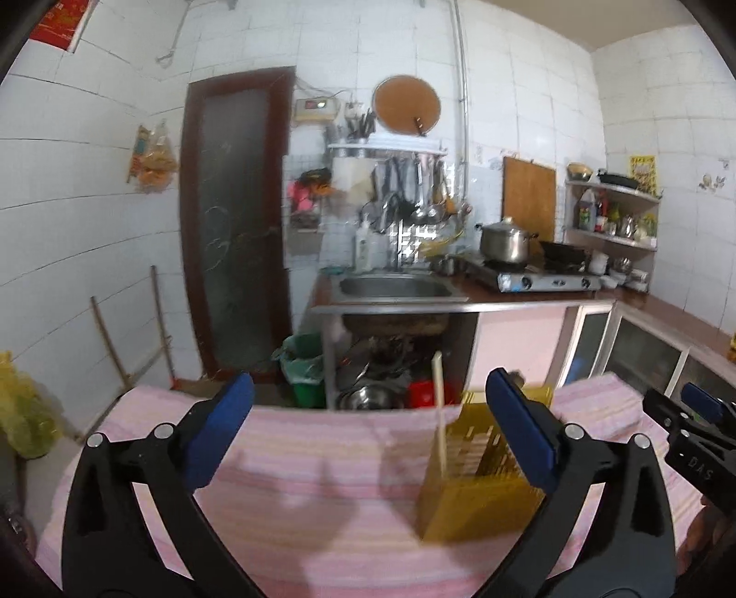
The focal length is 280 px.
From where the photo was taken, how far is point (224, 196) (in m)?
1.337

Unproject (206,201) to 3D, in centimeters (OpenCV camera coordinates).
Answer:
(-89.4, -50.4, 133.2)

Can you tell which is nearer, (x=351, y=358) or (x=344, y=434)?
(x=344, y=434)

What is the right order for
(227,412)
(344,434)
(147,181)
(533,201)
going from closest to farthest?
1. (227,412)
2. (344,434)
3. (147,181)
4. (533,201)

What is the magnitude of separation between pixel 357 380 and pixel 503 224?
1.006 meters

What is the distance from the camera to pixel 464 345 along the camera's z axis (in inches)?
43.68

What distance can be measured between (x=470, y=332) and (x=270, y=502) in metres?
0.963

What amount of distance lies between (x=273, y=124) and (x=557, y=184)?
5.806ft

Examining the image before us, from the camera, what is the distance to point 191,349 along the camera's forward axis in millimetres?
1559

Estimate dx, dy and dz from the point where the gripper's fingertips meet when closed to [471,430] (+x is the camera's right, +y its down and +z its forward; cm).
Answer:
(10.4, 10.4, 11.9)

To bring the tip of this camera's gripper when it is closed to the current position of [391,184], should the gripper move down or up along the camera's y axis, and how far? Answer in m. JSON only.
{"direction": "up", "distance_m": 0.568}

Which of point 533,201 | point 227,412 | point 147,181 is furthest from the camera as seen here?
point 533,201

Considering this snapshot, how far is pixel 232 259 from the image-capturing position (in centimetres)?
144.6

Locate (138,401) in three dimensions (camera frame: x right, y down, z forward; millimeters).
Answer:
(-420, 199, 365)

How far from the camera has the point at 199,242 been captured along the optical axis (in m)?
1.392

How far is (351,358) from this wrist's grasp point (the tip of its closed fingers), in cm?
134.7

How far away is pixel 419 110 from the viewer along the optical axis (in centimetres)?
127.3

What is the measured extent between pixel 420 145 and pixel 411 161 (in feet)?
0.348

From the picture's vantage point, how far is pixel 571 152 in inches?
55.68

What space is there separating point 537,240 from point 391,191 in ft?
3.116

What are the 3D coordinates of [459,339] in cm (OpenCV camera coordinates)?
(38.3, 19.5, 114.4)

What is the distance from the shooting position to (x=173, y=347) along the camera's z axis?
5.039 feet

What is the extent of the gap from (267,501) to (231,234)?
1.426 meters

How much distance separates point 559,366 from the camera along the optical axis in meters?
1.194

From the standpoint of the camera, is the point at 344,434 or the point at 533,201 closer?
the point at 344,434

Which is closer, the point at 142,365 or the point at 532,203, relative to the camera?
the point at 142,365

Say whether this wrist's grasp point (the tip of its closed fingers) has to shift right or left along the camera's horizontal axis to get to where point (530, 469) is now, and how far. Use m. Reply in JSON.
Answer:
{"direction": "right", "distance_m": 0.050}
